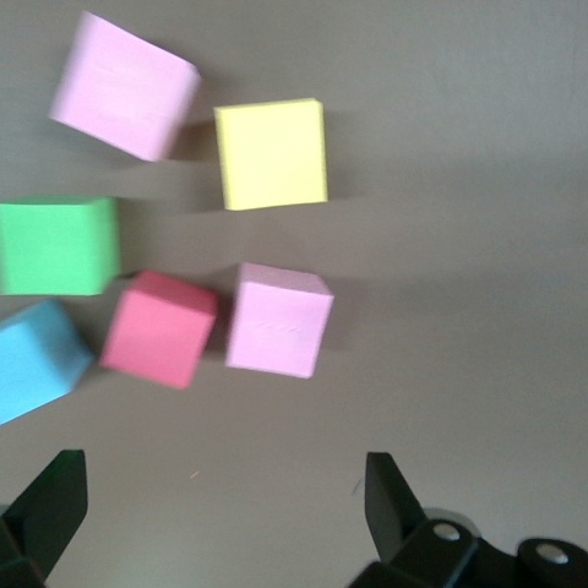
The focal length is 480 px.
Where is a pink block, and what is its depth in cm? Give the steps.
Pixel: (126, 91)
Endpoints: (101, 139), (145, 41)
Apparent size = sqrt((145 - 101)^2 + (139 - 41)^2) = 107 px
Actual size ≈ 6.2 cm
Distance from the camera = focal length * actual size / apparent size = 480 * 6.2 / 107 = 27.8 cm
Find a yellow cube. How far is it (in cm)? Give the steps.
Pixel: (271, 141)
Endpoints: (221, 159), (323, 150)
Apparent size = sqrt((323 - 221)^2 + (159 - 150)^2) = 102 px
Actual size ≈ 6.3 cm
Distance from the camera = focal length * actual size / apparent size = 480 * 6.3 / 102 = 29.6 cm
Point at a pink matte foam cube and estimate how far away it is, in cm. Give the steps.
Pixel: (282, 305)
Endpoints: (233, 314), (324, 328)
Apparent size = sqrt((324 - 233)^2 + (328 - 314)^2) = 92 px
Actual size ≈ 6.4 cm
Distance from the camera = focal length * actual size / apparent size = 480 * 6.4 / 92 = 33.4 cm
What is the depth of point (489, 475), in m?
0.447
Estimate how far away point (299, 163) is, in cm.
29.3
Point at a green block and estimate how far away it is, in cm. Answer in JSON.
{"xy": [53, 244], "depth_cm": 30.4}
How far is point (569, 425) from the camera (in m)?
0.434
